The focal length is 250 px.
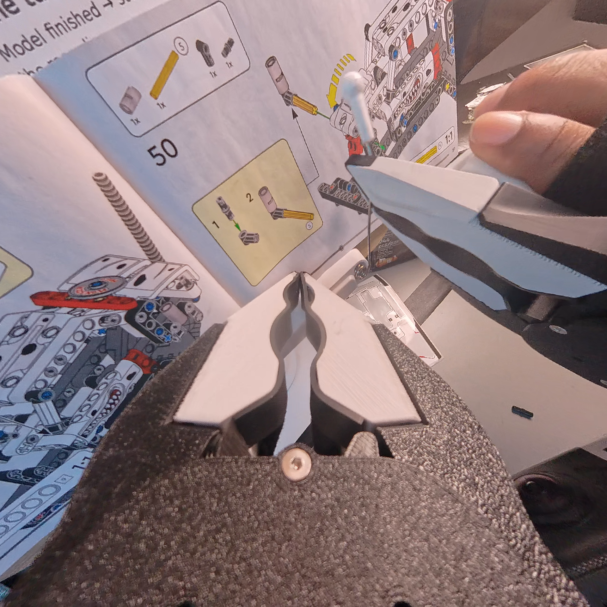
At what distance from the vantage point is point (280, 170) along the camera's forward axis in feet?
0.385

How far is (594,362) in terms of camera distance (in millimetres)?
107

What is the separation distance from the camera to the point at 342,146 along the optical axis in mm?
131

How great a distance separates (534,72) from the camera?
9.0 cm

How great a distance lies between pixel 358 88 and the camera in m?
0.118

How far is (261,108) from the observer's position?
0.340ft

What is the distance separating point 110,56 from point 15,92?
0.093ft

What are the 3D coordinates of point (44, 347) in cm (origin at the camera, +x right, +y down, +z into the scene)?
(-9.6, 1.6, 9.4)

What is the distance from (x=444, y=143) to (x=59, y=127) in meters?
0.208

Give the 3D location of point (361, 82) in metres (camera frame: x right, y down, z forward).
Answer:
(0.027, -0.103, 0.118)

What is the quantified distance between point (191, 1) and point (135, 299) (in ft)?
0.342

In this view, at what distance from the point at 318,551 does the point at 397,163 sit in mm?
122

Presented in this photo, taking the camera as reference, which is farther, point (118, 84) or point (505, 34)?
point (505, 34)

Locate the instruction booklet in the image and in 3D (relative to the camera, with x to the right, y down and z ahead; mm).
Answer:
[197,131], at (-40, -64, 95)

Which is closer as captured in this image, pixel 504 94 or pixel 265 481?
pixel 265 481

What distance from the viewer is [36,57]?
0.242ft

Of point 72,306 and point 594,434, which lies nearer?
point 72,306

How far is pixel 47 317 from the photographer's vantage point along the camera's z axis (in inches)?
3.64
